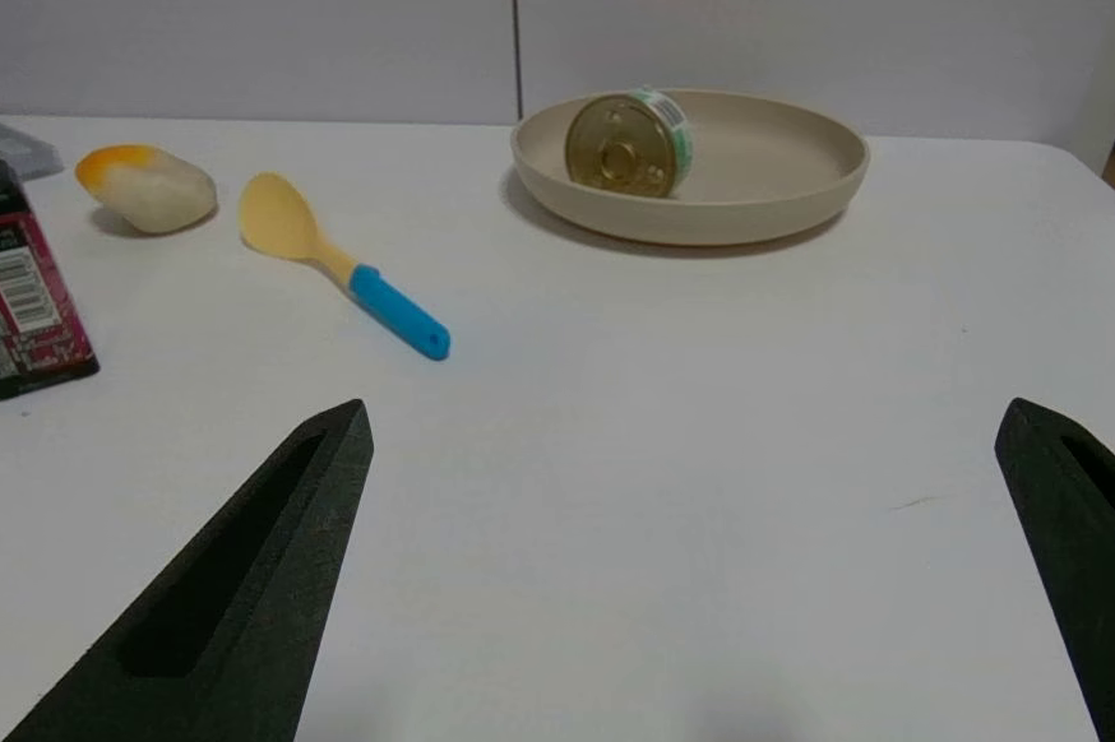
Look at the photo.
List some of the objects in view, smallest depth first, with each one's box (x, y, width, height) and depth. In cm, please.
- wooden spoon blue handle: [348, 264, 102, 97]; 36.7 cm
- yellow and white shell: [75, 144, 142, 89]; 42.2 cm
- metal tin can: [565, 88, 128, 110]; 43.9 cm
- beige plate: [512, 89, 358, 157]; 52.9 cm

